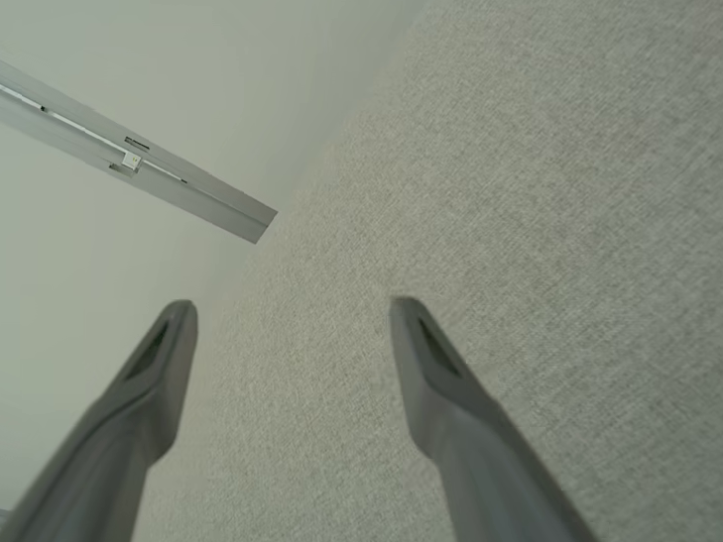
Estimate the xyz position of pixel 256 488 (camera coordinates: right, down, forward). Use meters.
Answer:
(-0.059, 0.123, 0.268)

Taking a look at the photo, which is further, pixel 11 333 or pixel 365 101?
pixel 11 333

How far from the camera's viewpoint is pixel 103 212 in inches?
27.56

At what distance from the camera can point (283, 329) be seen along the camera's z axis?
31.9 centimetres

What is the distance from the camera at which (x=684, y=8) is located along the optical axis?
194mm

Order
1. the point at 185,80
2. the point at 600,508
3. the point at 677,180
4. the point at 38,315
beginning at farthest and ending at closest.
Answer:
the point at 38,315 > the point at 185,80 > the point at 677,180 > the point at 600,508

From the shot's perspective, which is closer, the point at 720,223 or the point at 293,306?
the point at 720,223

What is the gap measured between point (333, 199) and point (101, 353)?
0.716m

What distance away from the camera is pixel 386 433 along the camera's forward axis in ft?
0.701

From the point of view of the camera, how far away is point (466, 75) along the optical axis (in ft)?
0.921

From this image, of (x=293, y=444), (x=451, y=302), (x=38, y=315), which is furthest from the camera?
(x=38, y=315)

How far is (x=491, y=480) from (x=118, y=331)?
889 millimetres

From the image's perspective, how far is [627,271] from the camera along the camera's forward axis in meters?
0.171

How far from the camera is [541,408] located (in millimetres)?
172

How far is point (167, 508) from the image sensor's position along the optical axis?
0.347 metres

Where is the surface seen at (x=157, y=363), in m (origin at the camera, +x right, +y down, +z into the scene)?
(-0.037, 0.017, 0.084)

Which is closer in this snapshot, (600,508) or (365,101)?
(600,508)

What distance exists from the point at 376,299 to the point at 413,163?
8.2 cm

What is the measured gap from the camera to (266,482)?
263mm

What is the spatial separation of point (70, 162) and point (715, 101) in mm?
715

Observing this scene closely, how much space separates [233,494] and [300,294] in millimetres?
130

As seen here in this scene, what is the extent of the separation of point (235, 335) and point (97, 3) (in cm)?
46.8

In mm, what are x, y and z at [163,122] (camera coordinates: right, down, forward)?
(-276, -209, 651)
